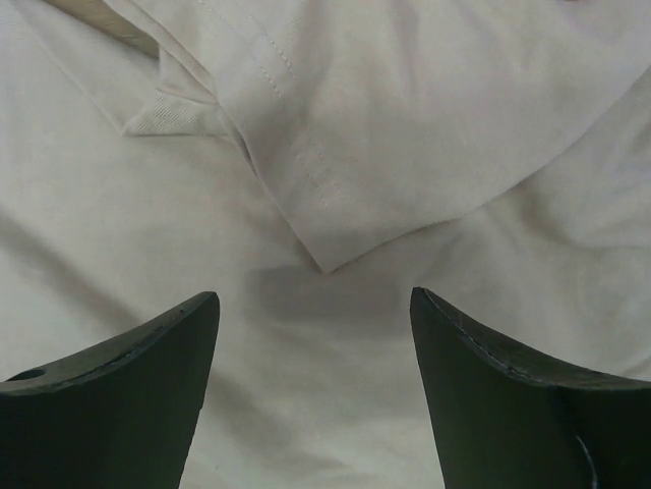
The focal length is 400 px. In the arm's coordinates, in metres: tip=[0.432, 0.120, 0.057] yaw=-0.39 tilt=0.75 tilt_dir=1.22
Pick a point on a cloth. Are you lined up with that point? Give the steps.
Cloth: pixel (125, 221)
Where the gripper would land, going straight down: (318, 283)
Offset right in the image: about -0.084 m
Offset up in the image: about 0.028 m
Image right, in the arm's axes = (cos(yaw), sin(yaw)) = (cos(-0.39), sin(-0.39)) = (0.925, -0.380)
Image up, in the arm's axes = (-sin(yaw), cos(yaw)) = (0.380, 0.925)
Move = offset right * image right + offset up * image up = -0.084 * (0.925, -0.380) + 0.028 * (0.380, 0.925) = (-0.067, 0.058) m
Target = tip + move = (0.432, 0.120) + (-0.067, 0.058) = (0.365, 0.178) m
Distance to move = sqrt((-0.067)^2 + 0.058^2) = 0.089 m
Lined up (within 0.02 m)? 0.089 >= 0.02, so no
